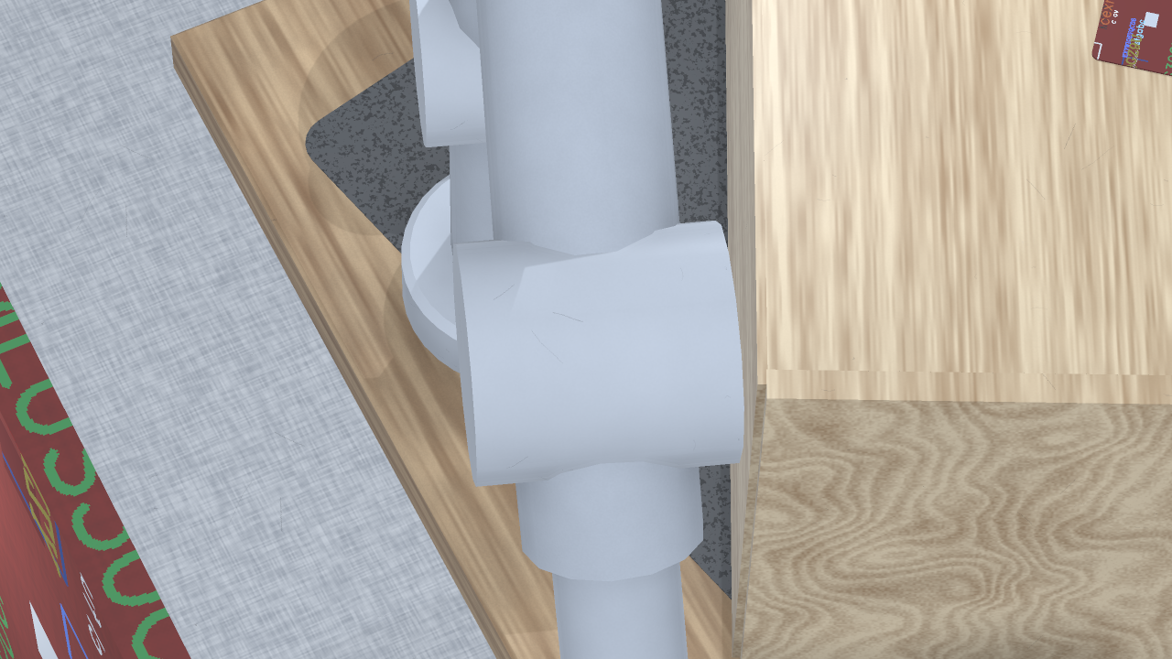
Prompt: Estimate the distance from the camera to the spot at pixel (429, 243). Use m. Format: JSON
Response: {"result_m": 2.04}

Prompt: Given 3.4 metres, is the spot at pixel (884, 571) nearer the camera than that? Format: JSON
Response: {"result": true}

Prompt: What's the depth to the spot at pixel (775, 61) (m)? Format: JSON
Response: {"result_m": 1.86}

